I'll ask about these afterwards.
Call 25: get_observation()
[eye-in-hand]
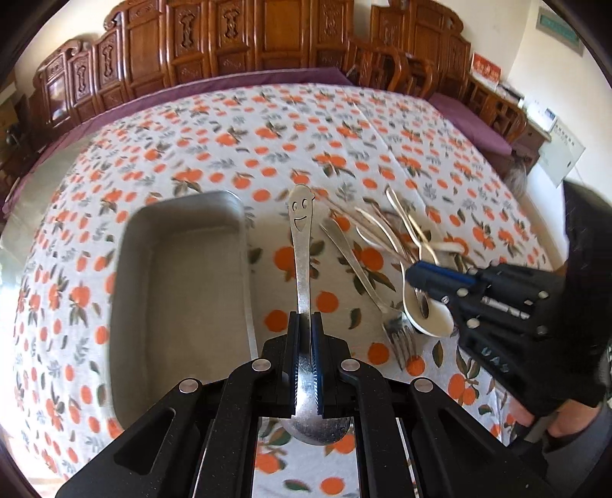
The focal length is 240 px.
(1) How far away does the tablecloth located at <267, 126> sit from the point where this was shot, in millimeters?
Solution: It's about 359 millimetres away.
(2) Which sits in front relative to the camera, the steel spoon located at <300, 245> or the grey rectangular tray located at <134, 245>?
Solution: Should be the steel spoon.
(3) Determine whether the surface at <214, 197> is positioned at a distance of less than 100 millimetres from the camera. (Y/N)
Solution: N
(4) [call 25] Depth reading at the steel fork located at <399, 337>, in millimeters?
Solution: Roughly 201 millimetres from the viewpoint.
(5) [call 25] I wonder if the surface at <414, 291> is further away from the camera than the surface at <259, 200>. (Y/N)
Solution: N
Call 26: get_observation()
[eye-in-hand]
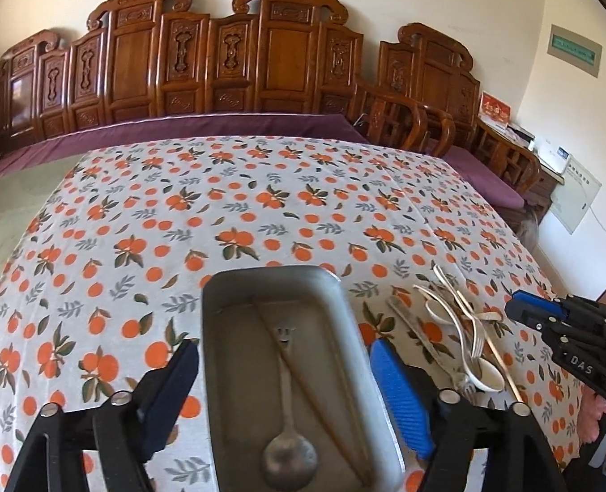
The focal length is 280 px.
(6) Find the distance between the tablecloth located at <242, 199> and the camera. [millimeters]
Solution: Roughly 407 millimetres.
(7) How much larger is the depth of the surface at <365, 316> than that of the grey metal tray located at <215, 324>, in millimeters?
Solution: 43 millimetres more distance.
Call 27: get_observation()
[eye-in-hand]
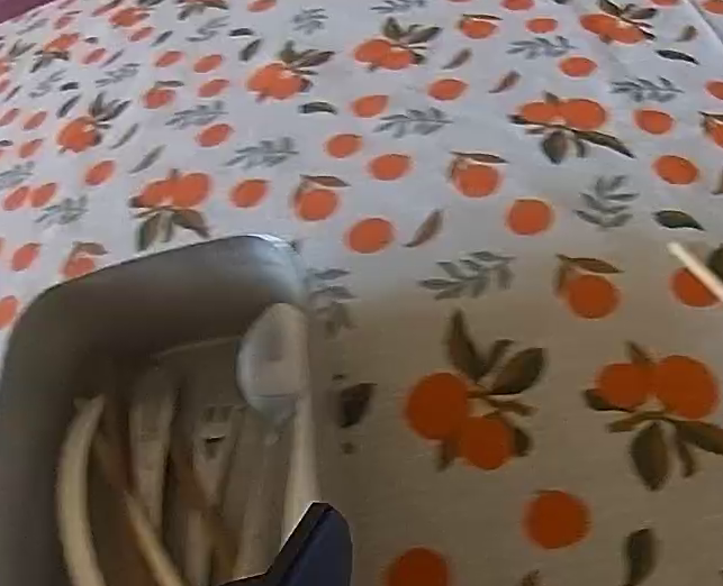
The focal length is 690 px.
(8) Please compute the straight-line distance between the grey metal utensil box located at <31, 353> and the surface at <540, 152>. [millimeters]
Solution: Roughly 242 millimetres in a straight line.
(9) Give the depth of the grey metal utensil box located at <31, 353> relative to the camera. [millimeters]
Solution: The camera is 250 millimetres from the grey metal utensil box located at <31, 353>.
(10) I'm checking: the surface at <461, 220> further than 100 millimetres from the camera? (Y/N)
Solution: Y
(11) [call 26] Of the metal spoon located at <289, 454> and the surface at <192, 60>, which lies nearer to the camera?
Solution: Going with the metal spoon located at <289, 454>.
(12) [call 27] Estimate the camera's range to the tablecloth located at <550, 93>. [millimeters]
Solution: Roughly 347 millimetres from the viewpoint.
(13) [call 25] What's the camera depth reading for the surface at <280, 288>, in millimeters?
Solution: Estimated at 218 millimetres.
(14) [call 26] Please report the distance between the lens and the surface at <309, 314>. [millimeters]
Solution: Roughly 273 millimetres from the viewpoint.
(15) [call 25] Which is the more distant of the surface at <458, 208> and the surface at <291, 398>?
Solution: The surface at <458, 208>, it's more distant.
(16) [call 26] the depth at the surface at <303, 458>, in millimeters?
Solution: Its depth is about 166 millimetres.
